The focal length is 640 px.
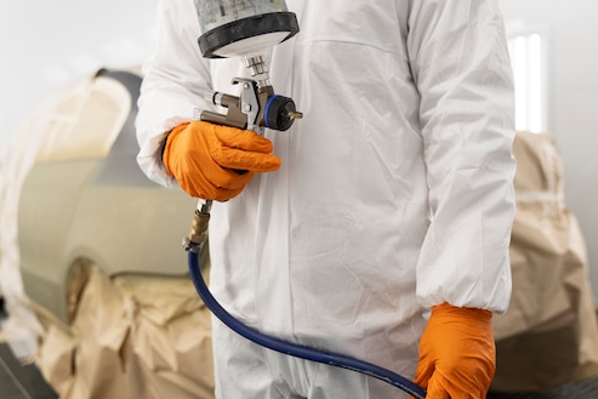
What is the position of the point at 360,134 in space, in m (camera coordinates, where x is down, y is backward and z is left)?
(-0.08, -0.81, -0.08)

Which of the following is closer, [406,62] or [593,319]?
[406,62]

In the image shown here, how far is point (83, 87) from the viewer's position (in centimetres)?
200

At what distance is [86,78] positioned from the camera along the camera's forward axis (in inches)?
79.9

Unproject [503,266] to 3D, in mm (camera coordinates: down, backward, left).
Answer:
(82, -778, -252)

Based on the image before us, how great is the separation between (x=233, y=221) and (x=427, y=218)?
0.88 feet

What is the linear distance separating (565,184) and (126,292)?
6.39 feet

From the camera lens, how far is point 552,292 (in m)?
1.80

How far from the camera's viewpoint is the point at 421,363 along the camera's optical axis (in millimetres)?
796

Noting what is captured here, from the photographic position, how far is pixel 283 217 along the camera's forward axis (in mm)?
832

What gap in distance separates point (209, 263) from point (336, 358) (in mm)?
727

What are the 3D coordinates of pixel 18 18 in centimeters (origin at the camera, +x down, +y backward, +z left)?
(-52, -186, 80)

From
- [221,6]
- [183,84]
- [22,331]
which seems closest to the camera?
[221,6]

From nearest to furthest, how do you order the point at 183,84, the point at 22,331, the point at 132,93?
the point at 183,84 < the point at 132,93 < the point at 22,331

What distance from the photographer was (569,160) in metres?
2.69

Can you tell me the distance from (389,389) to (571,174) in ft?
7.01

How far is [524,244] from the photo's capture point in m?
1.78

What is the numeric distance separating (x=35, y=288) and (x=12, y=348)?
454 millimetres

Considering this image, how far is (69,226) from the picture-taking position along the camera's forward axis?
70.3 inches

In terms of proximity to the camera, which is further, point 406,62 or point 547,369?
point 547,369

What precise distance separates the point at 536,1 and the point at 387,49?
222 centimetres

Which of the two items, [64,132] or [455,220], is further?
[64,132]

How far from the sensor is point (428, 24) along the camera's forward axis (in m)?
0.80
